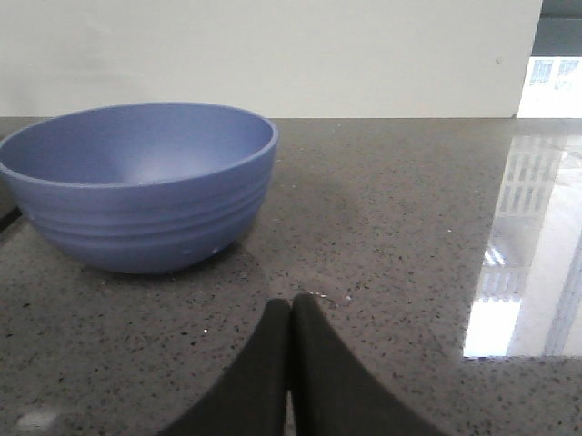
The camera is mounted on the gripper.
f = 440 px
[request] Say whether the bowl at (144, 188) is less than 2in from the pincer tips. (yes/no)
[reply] no
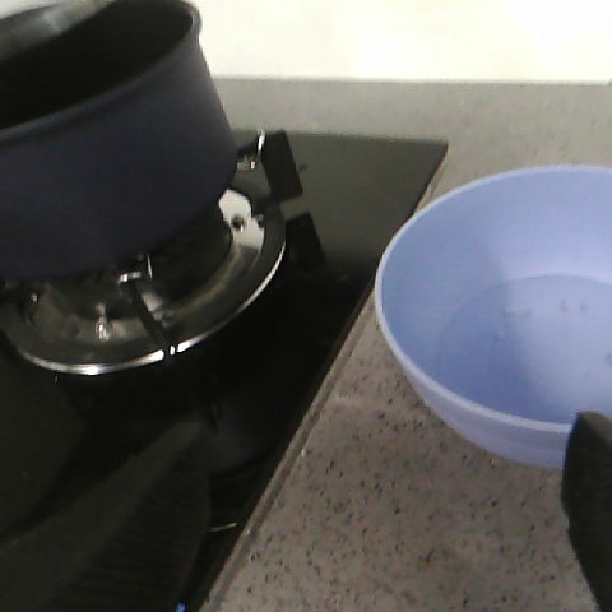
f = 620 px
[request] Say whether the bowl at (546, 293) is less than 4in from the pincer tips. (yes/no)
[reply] no
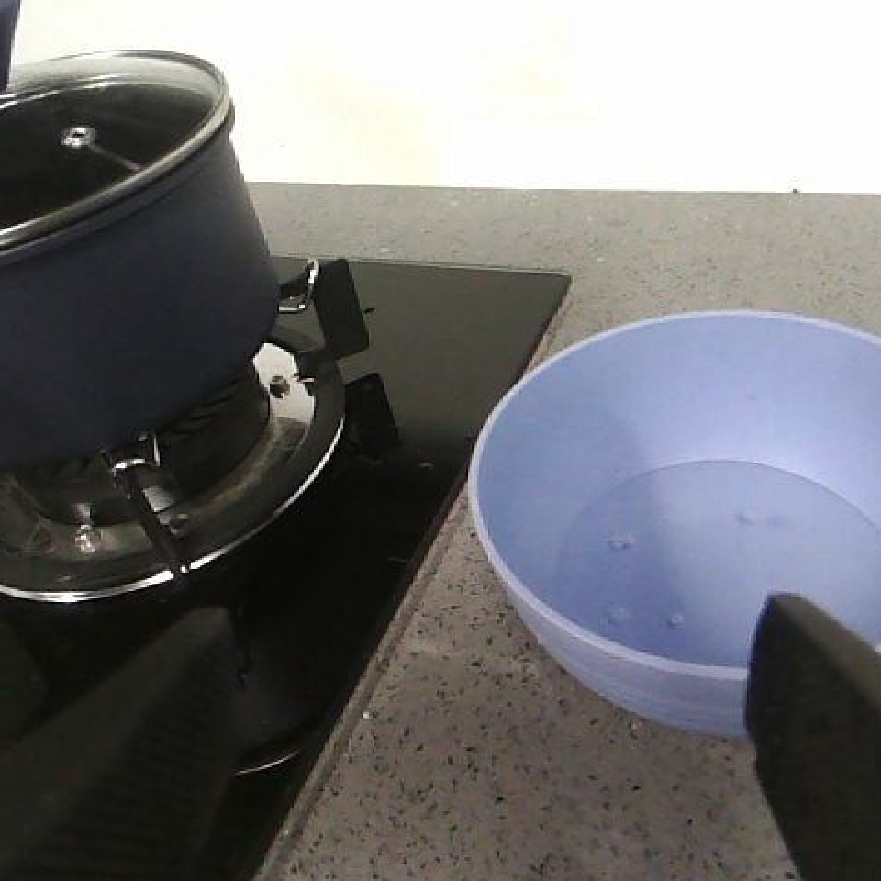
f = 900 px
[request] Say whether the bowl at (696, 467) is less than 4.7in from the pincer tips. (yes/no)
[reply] no
